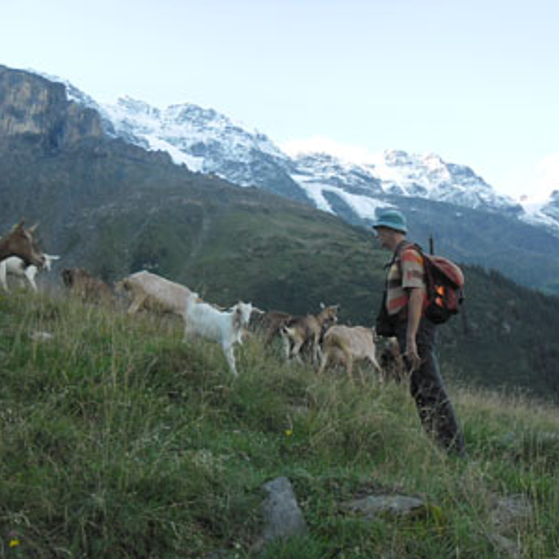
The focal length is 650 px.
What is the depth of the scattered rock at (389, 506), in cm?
320.0
